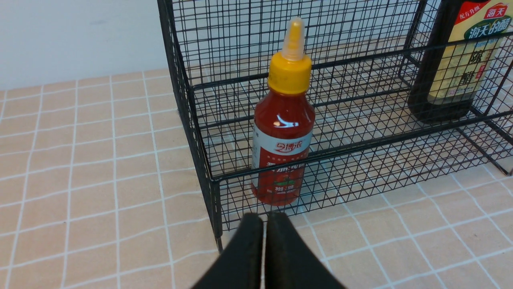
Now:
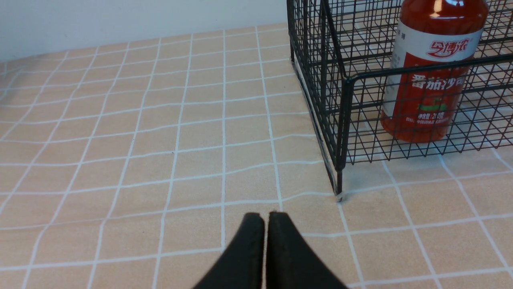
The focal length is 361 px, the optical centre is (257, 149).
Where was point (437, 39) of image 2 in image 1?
[280, 141]
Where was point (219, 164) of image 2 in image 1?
[113, 231]
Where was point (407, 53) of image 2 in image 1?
[261, 148]
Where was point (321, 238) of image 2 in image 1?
out of view
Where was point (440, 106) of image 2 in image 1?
[289, 182]
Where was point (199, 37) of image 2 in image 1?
[85, 83]
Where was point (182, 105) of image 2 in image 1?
[71, 167]
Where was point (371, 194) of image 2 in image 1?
hidden
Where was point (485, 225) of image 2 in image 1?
[330, 264]
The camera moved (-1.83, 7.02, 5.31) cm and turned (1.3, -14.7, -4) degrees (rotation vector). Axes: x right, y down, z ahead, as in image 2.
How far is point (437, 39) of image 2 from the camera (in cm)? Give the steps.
Match in image 1: (280, 141)
Lens distortion: small
Corrected for the turn = (280, 141) rotated by (-1.3, 14.7, 4) degrees = (377, 154)
Shift in y = 154 - 39 = 115 px
Pixels from centre = 154 - 149 = 5 px
Depth = (focal length * move down - pixels from centre * move ahead) / shift = (361 * 7.02 - 5 * 5.31) / 115 = (2534.22 - 26.55) / 115 = 2507.67 / 115 = 21.8 cm
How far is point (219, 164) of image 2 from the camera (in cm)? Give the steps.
Match in image 1: (113, 231)
Lens distortion: small
Corrected for the turn = (113, 231) rotated by (-1.3, 14.7, 4) degrees = (207, 227)
Shift in y = 227 - 164 = 63 px
Pixels from centre = 227 - 149 = 78 px
Depth = (focal length * move down - pixels from centre * move ahead) / shift = (361 * 7.02 - 78 * 5.31) / 63 = (2534.22 - 414.18) / 63 = 2120.04 / 63 = 33.7 cm
